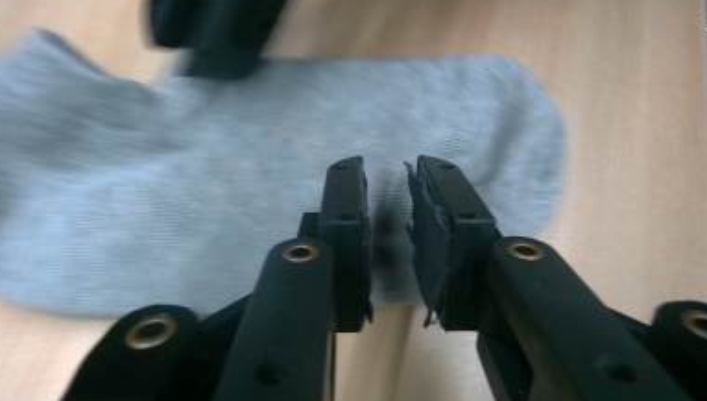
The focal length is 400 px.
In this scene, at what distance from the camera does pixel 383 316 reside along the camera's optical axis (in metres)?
0.12

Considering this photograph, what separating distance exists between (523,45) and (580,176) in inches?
2.29

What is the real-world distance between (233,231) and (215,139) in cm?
3.3

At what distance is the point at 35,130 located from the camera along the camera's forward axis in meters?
0.13

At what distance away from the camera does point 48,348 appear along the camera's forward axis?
0.12 metres

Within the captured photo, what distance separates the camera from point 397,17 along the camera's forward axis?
0.16 meters

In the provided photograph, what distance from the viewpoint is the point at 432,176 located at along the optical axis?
92mm

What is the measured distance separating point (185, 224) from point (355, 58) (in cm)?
8.7

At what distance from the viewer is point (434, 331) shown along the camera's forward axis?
115mm

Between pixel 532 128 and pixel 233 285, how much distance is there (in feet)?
0.36

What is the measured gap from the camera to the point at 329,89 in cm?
13.7

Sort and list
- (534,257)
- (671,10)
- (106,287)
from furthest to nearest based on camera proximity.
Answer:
(671,10)
(106,287)
(534,257)

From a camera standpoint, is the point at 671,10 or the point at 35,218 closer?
the point at 35,218

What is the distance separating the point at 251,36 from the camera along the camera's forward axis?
0.12 m

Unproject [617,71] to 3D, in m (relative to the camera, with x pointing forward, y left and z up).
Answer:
(0.150, -0.101, 0.050)

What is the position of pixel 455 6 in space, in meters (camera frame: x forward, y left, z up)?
(0.164, -0.042, 0.080)

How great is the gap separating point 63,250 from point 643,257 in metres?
0.17

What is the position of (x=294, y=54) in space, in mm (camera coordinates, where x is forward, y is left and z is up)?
(157, 23, 57)

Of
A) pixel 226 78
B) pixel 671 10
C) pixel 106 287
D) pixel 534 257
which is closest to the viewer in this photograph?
pixel 534 257

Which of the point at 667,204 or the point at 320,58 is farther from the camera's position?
the point at 320,58

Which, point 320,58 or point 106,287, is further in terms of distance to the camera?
point 320,58

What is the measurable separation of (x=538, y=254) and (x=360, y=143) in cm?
7.1

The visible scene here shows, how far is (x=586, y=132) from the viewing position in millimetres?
140
